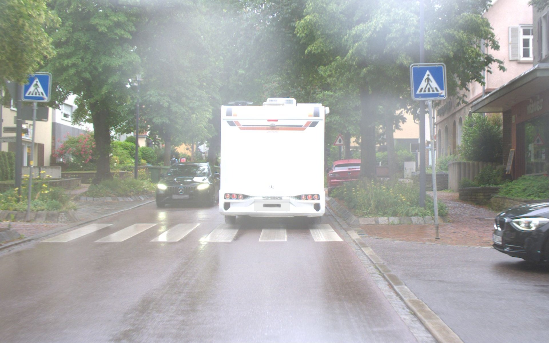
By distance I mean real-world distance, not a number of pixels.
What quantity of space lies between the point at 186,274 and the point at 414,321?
4.32 meters

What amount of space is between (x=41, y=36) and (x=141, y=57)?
14.4m

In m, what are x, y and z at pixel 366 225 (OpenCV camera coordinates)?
(2.10, 1.28, 21.94)

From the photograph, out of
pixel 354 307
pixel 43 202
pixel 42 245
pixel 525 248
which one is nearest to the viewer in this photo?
pixel 354 307

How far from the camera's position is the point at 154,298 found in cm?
1047

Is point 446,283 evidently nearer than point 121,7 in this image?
Yes

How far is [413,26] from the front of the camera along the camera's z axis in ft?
79.4

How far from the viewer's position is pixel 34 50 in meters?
18.0

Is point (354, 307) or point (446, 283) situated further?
point (446, 283)

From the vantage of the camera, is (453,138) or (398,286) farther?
(453,138)

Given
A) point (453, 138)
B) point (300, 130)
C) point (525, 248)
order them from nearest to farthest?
1. point (525, 248)
2. point (300, 130)
3. point (453, 138)

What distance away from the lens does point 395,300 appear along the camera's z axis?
10.5m

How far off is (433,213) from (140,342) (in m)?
15.1

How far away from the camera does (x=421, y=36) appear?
78.7ft

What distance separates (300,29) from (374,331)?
68.4ft

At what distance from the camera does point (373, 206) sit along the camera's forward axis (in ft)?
77.0

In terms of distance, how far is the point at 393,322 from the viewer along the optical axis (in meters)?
9.02

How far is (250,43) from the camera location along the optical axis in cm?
2890

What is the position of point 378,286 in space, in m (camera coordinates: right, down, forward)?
(1.22, 1.36, 11.34)

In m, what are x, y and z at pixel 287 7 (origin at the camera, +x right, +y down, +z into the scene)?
(0.43, -4.58, 28.00)

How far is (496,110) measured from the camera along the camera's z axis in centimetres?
3779

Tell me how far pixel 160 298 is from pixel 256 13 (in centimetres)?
1826

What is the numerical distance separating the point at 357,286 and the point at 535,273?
9.31ft
